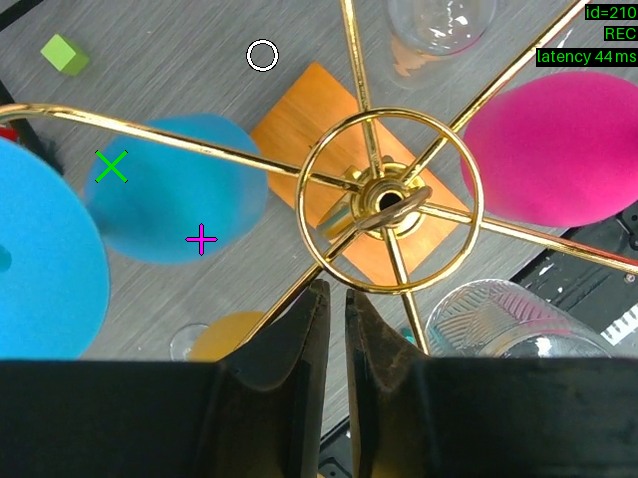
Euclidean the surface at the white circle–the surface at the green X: 27.3 cm
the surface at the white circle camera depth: 43.1 cm
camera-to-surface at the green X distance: 20.6 cm
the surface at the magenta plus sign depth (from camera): 21.8 cm
